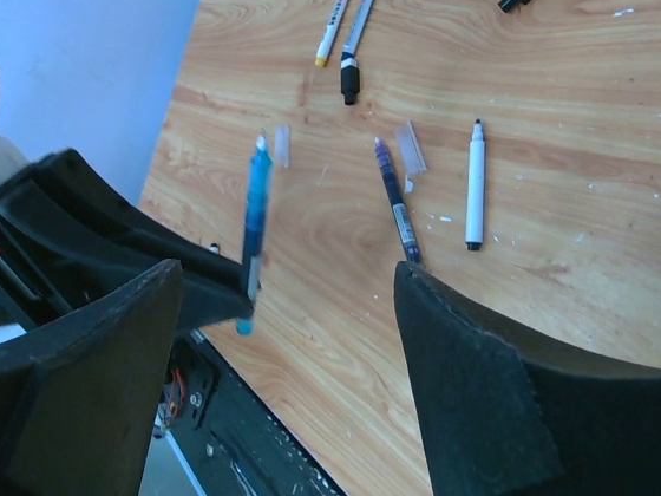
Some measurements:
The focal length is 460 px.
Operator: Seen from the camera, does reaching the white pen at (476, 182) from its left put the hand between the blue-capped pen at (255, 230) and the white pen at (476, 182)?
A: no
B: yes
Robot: B: yes
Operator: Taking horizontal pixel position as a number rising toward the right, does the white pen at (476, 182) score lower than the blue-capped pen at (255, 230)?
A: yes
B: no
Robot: B: no
